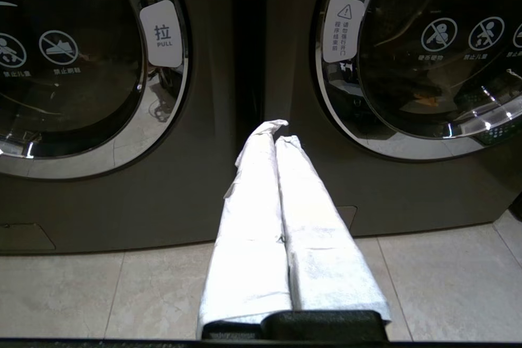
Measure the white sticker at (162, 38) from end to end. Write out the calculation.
Real span ≈ 9.7 cm
Edges: (156, 3), (168, 66)
Span in pixels = √((168 − 156)² + (66 − 3)²) = 64 px
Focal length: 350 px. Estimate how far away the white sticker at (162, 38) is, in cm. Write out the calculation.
Depth = focal length × real span ÷ span in pixels = 350 × 9.7 ÷ 64 = 53.0 cm
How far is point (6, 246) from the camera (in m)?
0.910
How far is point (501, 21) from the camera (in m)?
0.529
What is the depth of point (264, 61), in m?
0.590
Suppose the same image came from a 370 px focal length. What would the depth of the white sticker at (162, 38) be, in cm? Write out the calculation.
Depth = focal length × real span ÷ span in pixels = 370 × 9.7 ÷ 64 = 56.1 cm
